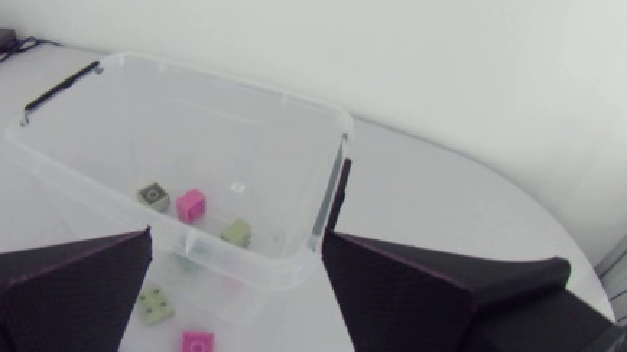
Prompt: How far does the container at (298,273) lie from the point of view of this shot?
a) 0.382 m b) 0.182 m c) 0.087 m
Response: b

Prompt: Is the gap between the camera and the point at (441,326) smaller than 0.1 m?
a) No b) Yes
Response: b

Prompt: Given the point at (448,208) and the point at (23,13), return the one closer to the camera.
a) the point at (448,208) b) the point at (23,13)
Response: a

